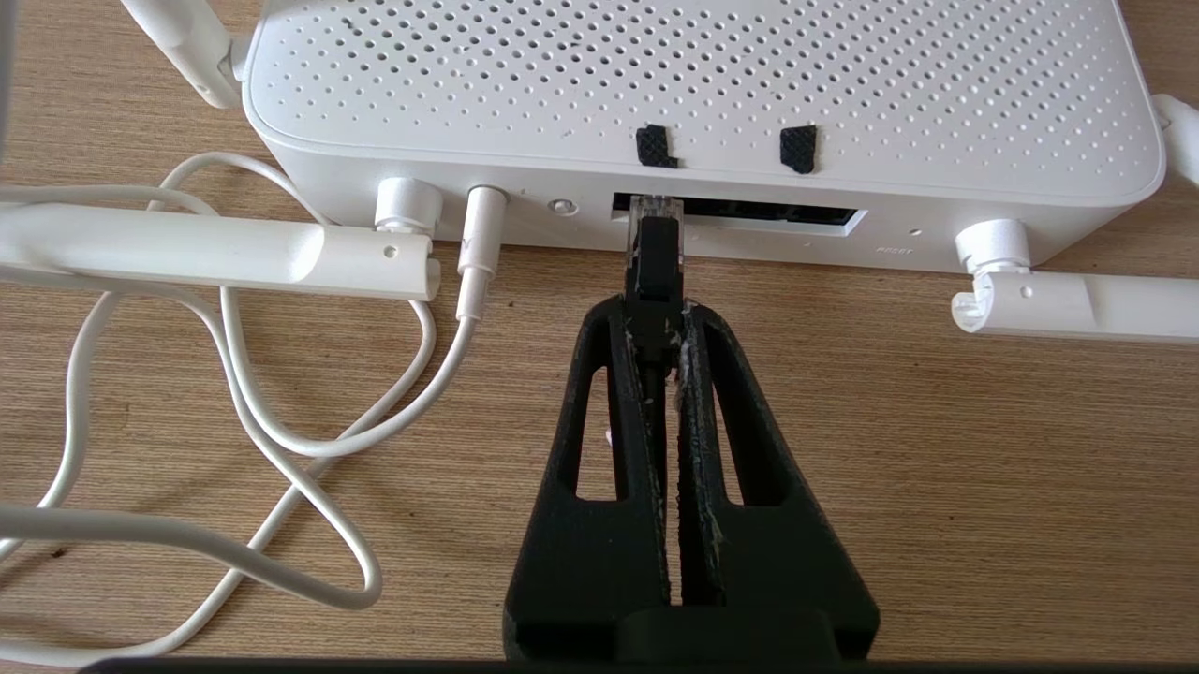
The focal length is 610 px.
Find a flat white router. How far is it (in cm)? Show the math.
Location: (693, 95)
Endpoints: (260, 136), (1162, 136)
Size in the image = 1162 − 260 = 902 px
True size ≈ 19.1 cm
Depth = focal length × true size ÷ size in the image = 610 × 19.1 ÷ 902 = 12.9 cm
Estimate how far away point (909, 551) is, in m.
0.136
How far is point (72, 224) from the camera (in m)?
0.119
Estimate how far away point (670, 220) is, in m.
0.124
